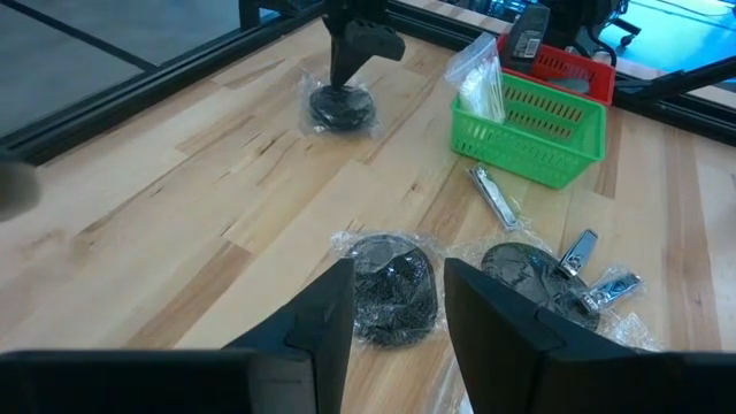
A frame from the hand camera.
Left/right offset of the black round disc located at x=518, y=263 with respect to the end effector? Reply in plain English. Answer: I'd say 0.113 m to the right.
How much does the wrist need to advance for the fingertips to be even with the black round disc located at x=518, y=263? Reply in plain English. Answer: Around 0.182 m to go.
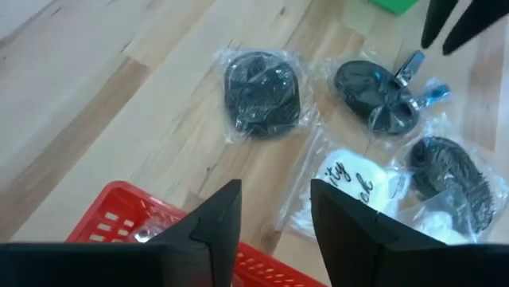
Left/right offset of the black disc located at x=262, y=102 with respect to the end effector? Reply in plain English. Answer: I'd say 0.004 m to the left.
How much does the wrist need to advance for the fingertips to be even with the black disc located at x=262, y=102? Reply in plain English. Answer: Around 0.145 m to go.
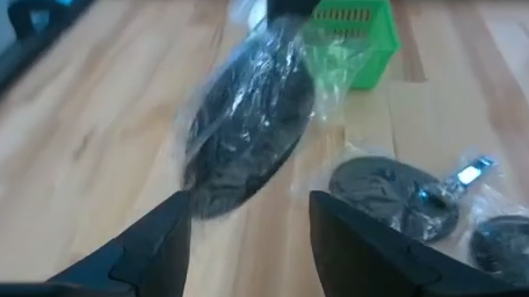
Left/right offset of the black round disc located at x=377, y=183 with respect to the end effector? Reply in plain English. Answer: I'd say 0.115 m to the right.
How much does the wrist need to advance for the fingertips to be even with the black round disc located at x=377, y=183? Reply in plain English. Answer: Around 0.178 m to go.
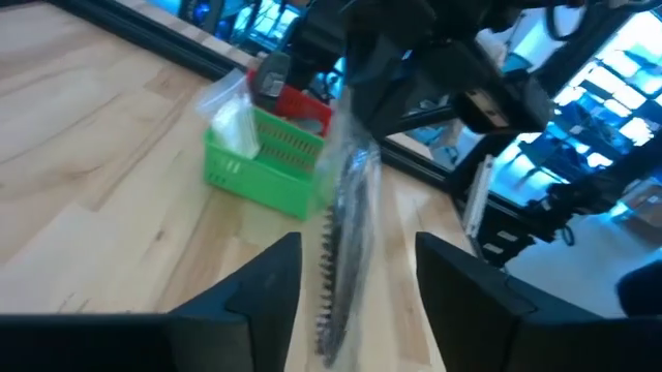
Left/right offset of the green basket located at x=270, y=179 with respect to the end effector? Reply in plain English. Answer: I'd say 0.076 m to the left.
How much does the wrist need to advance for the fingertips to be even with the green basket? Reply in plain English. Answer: Around 0.235 m to go.
